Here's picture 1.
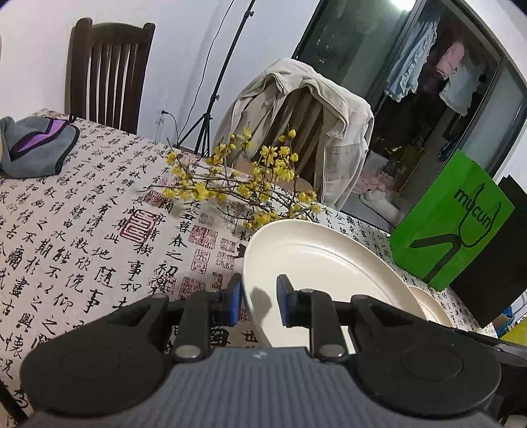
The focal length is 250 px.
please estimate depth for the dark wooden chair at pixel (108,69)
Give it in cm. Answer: ~57.7 centimetres
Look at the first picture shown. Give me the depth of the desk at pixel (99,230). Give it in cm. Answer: ~25.9 centimetres
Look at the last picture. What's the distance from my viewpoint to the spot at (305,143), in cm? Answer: ~107.6 centimetres
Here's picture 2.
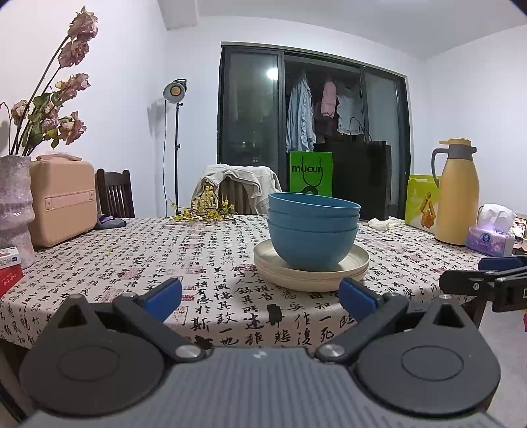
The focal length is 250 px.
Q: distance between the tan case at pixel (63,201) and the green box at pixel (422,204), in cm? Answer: ~120.1 centimetres
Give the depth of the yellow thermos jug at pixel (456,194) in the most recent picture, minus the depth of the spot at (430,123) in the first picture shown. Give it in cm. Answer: -244.3 centimetres
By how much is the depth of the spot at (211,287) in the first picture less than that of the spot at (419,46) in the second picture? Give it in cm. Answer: 206.4 centimetres
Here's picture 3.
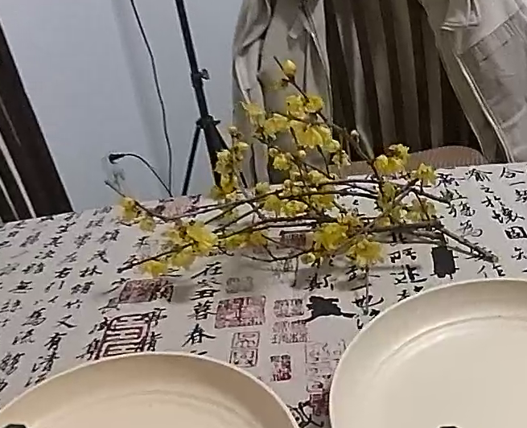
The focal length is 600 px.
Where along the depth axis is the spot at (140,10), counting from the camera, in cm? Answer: ~162.1 centimetres
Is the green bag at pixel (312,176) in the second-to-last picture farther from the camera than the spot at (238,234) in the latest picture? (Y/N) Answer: Y
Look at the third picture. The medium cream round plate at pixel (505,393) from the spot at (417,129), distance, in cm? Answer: ~95.5 centimetres
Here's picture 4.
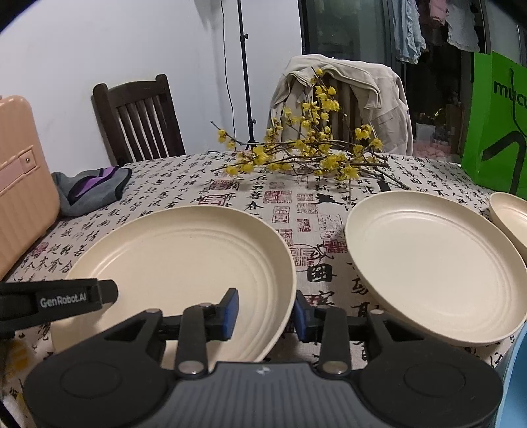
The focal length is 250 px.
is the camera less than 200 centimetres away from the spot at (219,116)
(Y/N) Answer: Y
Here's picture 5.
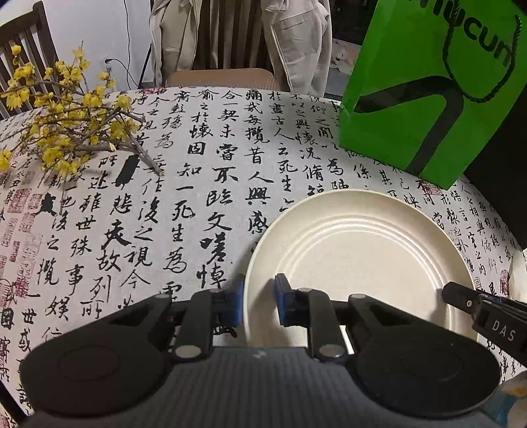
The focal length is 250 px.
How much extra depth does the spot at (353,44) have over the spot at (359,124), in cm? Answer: ~214.8 centimetres
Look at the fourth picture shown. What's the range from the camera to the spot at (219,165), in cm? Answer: ~43.0 centimetres
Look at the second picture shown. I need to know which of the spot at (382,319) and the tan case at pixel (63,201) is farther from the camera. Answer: the tan case at pixel (63,201)
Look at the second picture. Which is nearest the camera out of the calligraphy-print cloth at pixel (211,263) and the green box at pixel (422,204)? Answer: the calligraphy-print cloth
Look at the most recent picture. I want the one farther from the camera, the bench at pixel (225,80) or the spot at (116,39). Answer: the spot at (116,39)
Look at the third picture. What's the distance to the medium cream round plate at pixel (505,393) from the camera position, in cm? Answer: ~31.9 centimetres
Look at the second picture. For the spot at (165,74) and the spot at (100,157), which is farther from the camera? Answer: the spot at (165,74)
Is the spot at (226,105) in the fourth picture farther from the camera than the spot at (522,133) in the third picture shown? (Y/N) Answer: Y
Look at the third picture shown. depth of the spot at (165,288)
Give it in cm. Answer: ~47.8 centimetres
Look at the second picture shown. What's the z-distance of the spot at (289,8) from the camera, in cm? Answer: ~203.8 centimetres
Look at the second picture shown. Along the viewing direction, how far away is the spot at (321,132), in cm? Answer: ~338.2 centimetres
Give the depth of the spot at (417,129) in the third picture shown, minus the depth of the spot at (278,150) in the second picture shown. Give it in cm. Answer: -132.2 centimetres
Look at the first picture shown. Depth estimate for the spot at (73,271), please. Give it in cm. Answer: ~20.5 centimetres
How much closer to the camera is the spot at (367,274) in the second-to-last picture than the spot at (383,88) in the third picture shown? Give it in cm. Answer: 99.6 centimetres
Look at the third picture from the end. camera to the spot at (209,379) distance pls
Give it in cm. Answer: ~34.5 centimetres
